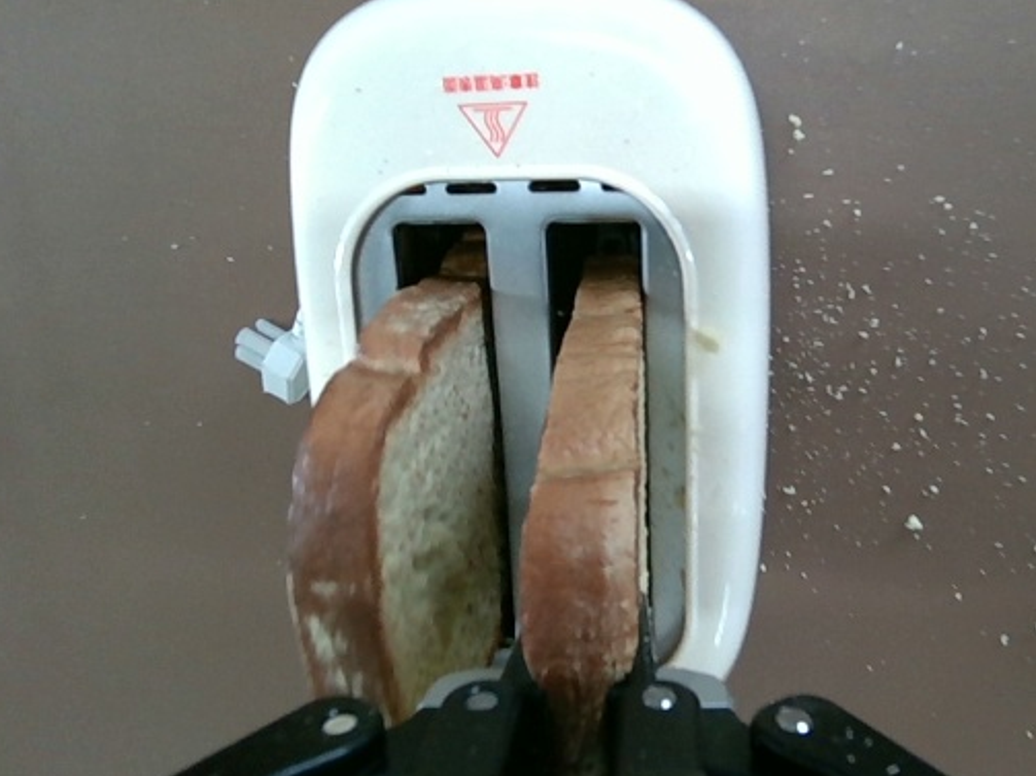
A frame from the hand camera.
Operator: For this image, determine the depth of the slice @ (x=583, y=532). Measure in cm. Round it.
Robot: roughly 12 centimetres
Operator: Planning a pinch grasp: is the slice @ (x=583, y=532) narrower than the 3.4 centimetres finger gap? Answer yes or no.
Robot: yes
